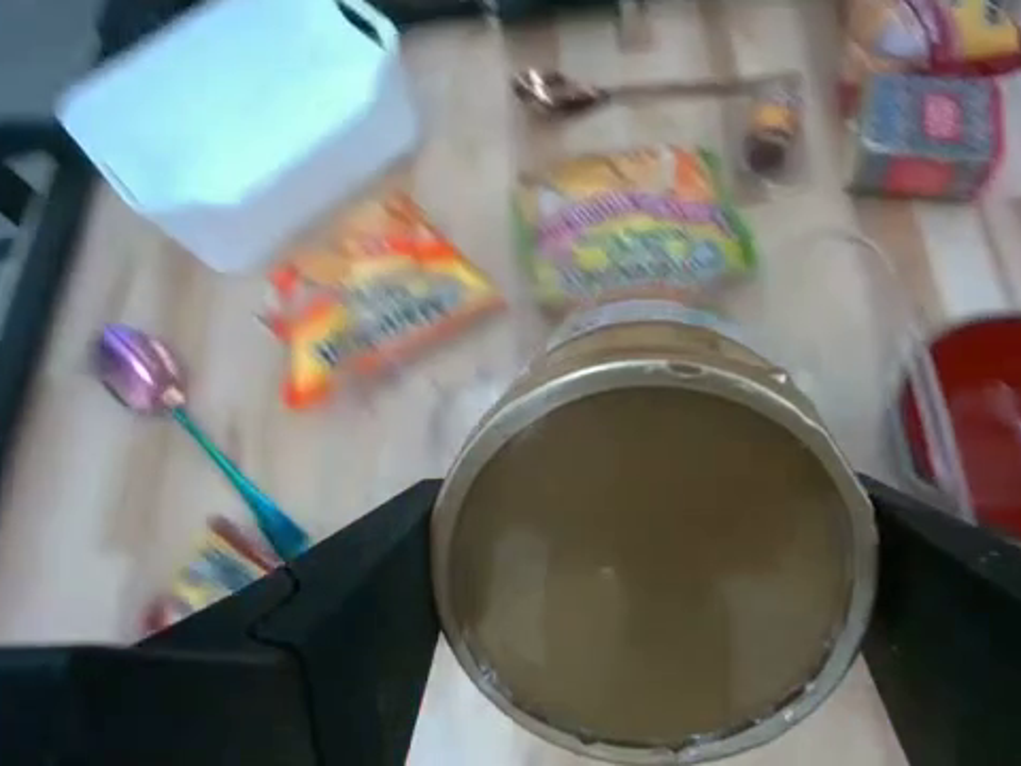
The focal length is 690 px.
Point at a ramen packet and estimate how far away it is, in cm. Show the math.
Position in the image: (630, 226)
Endpoints: (517, 240), (737, 213)
Size in pixels = √((737 − 517)² + (240 − 213)²) = 222 px
Real size ≈ 13.6 cm
Depth = focal length × real size ÷ size in pixels = 690 × 13.6 ÷ 222 = 42.3 cm
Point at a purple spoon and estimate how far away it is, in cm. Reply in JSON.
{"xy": [139, 371], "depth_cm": 42.1}
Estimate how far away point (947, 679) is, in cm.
7.6
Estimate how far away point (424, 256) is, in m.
0.424
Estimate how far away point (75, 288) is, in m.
0.477
